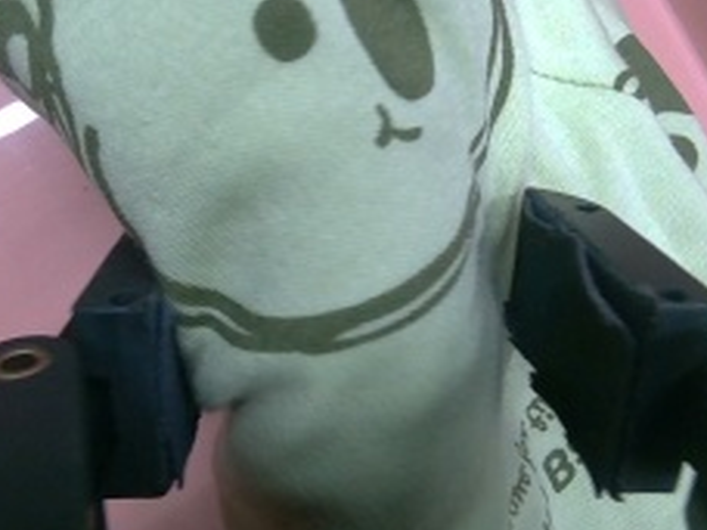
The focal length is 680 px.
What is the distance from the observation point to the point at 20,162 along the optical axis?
0.13 metres

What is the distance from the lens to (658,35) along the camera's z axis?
15.1 cm

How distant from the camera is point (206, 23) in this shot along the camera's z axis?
5.9 cm

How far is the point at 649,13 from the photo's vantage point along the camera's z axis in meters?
0.15

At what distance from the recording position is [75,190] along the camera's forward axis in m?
0.13

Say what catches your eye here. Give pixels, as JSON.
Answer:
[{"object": "pale green cloth", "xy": [330, 209]}]

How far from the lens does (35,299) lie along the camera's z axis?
13.3 centimetres
